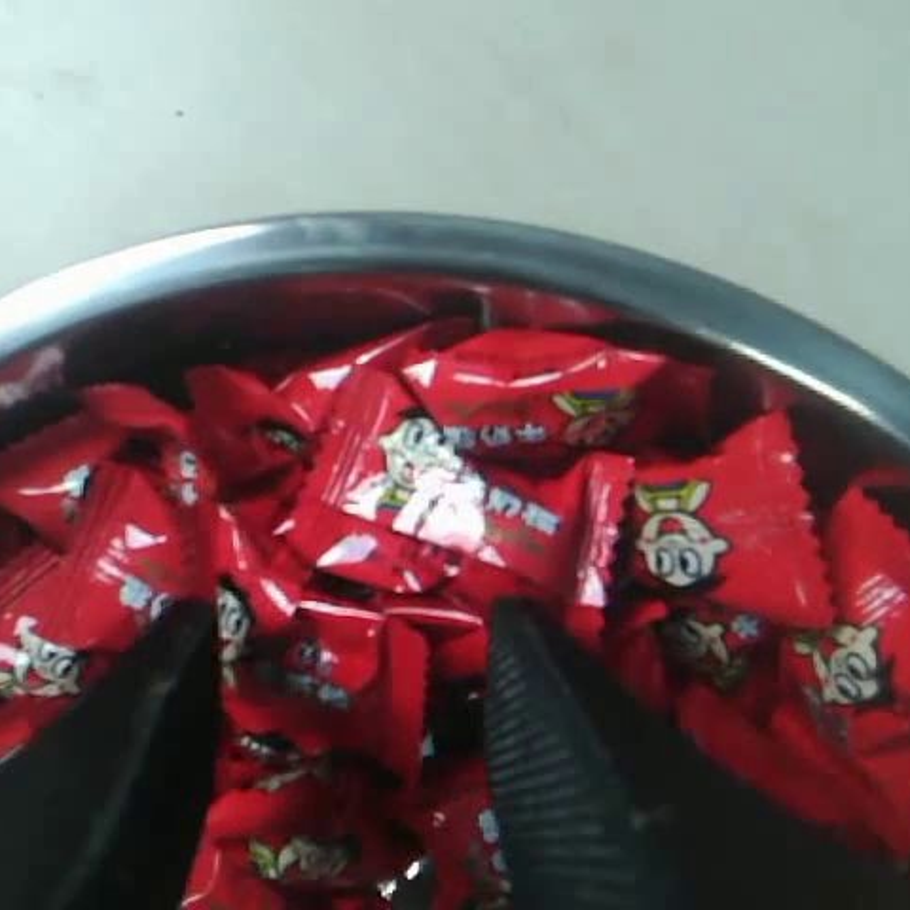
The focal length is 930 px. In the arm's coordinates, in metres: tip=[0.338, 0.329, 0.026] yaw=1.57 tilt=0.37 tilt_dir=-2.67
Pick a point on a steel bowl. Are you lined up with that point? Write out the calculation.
Steel bowl: pixel (158, 308)
Where the gripper would land: (359, 654)
Gap right in the image ≈ -0.031 m
Gap up in the image ≈ 0.046 m
Image right, in the arm's axes = (cos(yaw), sin(yaw)) = (cos(1.57), sin(1.57)) = (0.001, 1.000)
Image up, in the arm's axes = (-sin(yaw), cos(yaw)) = (-1.000, 0.001)
Move = gap right × image right + gap up × image up = -0.031 × (0.001, 1.000) + 0.046 × (-1.000, 0.001) = (-0.046, -0.031) m
New position = tip + move = (0.338, 0.329) + (-0.046, -0.031) = (0.292, 0.298) m
Length of the move = √((-0.046)² + (-0.031)²) = 0.055 m
Lined up (within 0.02 m)? 0.055 ≥ 0.02, so no
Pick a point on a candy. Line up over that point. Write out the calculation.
Candy: pixel (723, 522)
Where the gripper would land: (359, 654)
Gap right in the image ≈ 0.047 m
Gap up in the image ≈ 0.018 m
Image right, in the arm's axes = (cos(yaw), sin(yaw)) = (cos(1.57), sin(1.57)) = (0.001, 1.000)
Image up, in the arm's axes = (-sin(yaw), cos(yaw)) = (-1.000, 0.001)
Move = gap right × image right + gap up × image up = 0.047 × (0.001, 1.000) + 0.018 × (-1.000, 0.001) = (-0.018, 0.047) m
New position = tip + move = (0.338, 0.329) + (-0.018, 0.047) = (0.320, 0.376) m
Length of the move = √((-0.018)² + 0.047²) = 0.050 m
Lined up to begin with (within 0.02 m)? 0.050 ≥ 0.02, so no
